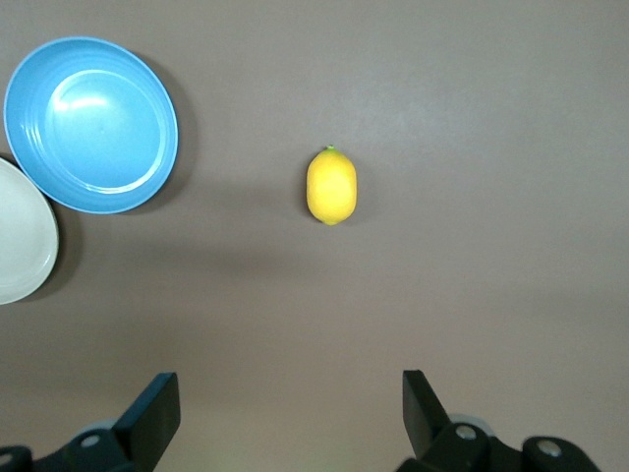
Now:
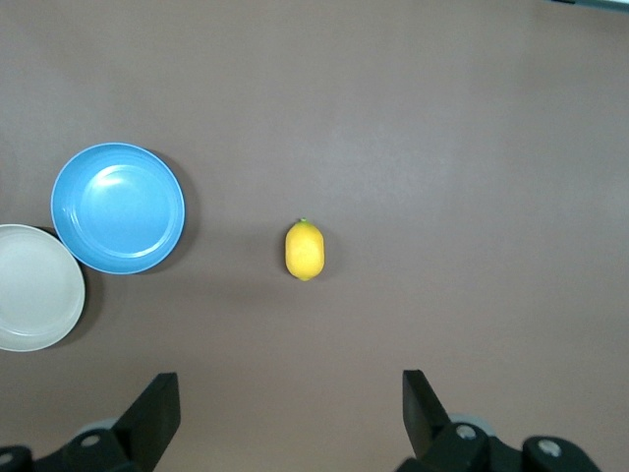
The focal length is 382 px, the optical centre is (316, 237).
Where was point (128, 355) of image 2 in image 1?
[115, 312]
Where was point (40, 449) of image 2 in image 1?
[19, 415]
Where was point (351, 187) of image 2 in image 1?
[392, 106]
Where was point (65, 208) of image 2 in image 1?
[24, 126]
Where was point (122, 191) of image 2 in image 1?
[98, 106]
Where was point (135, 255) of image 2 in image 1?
[117, 190]
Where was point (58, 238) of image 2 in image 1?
[18, 166]
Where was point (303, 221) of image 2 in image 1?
[330, 149]
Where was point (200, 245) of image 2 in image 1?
[198, 178]
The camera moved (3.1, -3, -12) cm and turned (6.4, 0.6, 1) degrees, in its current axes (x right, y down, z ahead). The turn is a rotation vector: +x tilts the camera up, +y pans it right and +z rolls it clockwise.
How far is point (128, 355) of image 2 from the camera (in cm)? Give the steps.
Match in image 1: (115, 312)
Lens distortion: small
Without the rotation = (115, 312) rotated by (-6.4, -0.6, -1) degrees = (106, 362)
Shift in x = 106 − 128 = -22 px
Pixels from centre = 106 − 316 = -210 px
Depth = (focal length × move right − pixels from centre × move ahead) ÷ shift = (382 × 3.1 − (-210) × (-12)) ÷ (-22) = (1184.2 − 2520) ÷ (-22) = -1335.8 ÷ (-22) = 60.7 cm
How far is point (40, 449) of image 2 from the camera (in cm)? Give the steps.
Match in image 1: (19, 415)
Lens distortion: small
Without the rotation = (19, 415) rotated by (-6.4, -0.6, -1) degrees = (-3, 478)
Shift in x = -3 − 40 = -43 px
Pixels from centre = -3 − 316 = -319 px
Depth = (focal length × move right − pixels from centre × move ahead) ÷ shift = (382 × 3.1 − (-319) × (-12)) ÷ (-43) = (1184.2 − 3828) ÷ (-43) = -2643.8 ÷ (-43) = 61.5 cm
